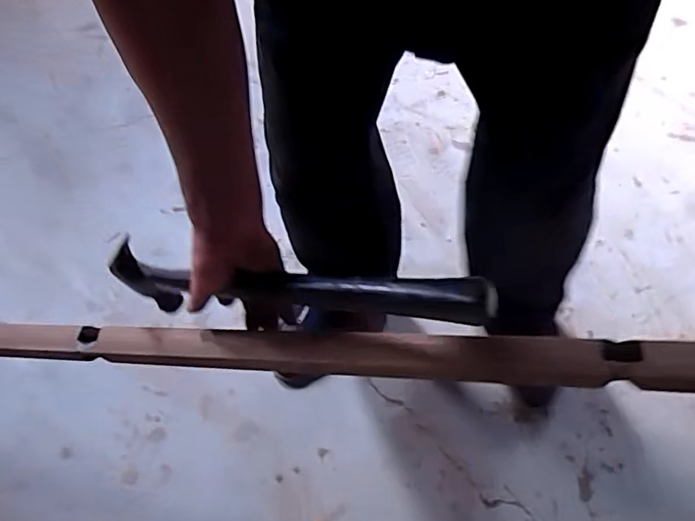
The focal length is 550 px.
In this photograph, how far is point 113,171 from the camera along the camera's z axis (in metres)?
1.281

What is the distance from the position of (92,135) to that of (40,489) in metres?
0.822

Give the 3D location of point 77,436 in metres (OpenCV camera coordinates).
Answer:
(-0.472, 0.308, 0.942)

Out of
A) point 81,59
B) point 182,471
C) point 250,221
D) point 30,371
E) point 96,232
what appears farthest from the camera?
point 81,59

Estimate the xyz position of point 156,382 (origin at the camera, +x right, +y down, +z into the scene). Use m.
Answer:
(-0.348, 0.222, 0.982)

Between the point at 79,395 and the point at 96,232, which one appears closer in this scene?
the point at 79,395

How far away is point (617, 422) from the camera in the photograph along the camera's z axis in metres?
0.937

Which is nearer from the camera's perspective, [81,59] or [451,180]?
[451,180]

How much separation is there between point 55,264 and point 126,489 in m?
0.509

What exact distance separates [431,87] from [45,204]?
3.134 feet

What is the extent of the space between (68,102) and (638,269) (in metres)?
1.386

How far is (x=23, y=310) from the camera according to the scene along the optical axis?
1.057 meters

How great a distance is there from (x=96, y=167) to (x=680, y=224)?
131.6 centimetres

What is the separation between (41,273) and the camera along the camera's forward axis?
1125mm

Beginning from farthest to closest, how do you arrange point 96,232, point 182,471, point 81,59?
point 81,59, point 96,232, point 182,471

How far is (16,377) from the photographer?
3.222 feet

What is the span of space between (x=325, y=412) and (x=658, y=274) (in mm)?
722

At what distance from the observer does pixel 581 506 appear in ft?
2.903

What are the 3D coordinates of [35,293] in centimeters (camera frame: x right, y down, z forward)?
(-63.2, 6.7, 109.1)

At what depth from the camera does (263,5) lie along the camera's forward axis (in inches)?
20.67

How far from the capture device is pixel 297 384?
0.983 meters

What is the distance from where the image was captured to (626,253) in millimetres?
1136

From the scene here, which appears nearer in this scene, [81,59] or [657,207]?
[657,207]
